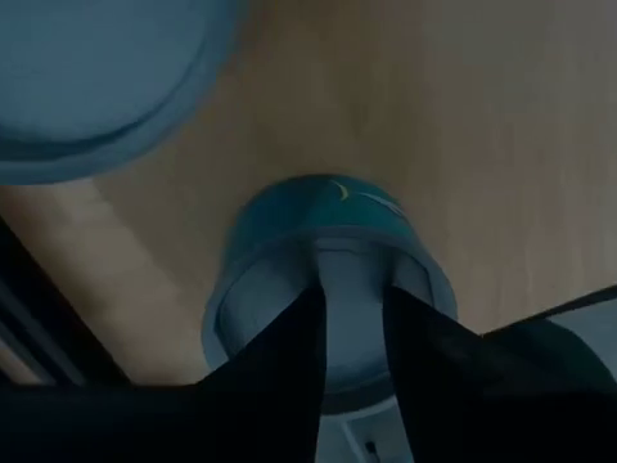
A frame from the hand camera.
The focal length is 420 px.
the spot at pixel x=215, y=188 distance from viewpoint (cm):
17.0
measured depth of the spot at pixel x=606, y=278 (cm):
20.8
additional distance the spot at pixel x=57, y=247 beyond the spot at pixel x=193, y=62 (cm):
5.9
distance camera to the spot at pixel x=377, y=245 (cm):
12.4
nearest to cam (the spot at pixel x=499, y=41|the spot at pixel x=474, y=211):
spot at pixel x=499, y=41
